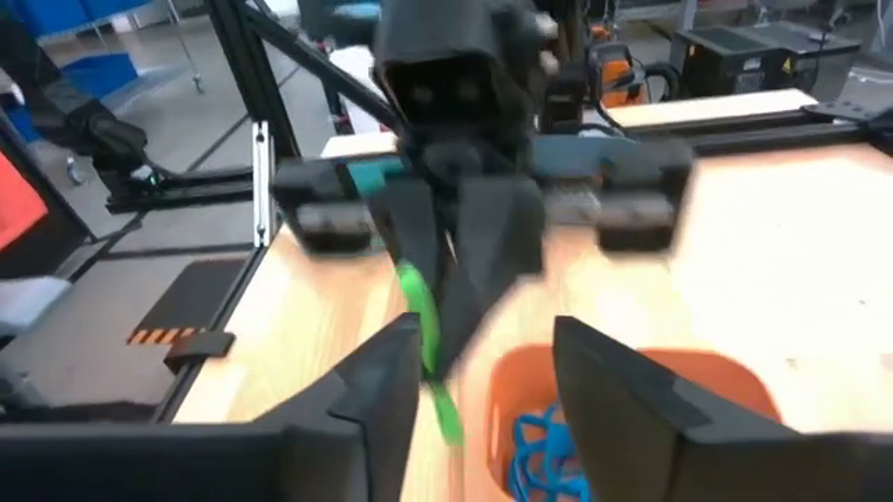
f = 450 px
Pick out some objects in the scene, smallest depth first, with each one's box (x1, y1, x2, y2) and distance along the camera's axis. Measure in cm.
- blue cable: [508, 404, 594, 502], 26.3 cm
- orange plastic bin: [466, 344, 780, 502], 30.0 cm
- black electronic box: [671, 26, 791, 98], 189.4 cm
- blue plastic bin: [6, 53, 138, 142], 339.9 cm

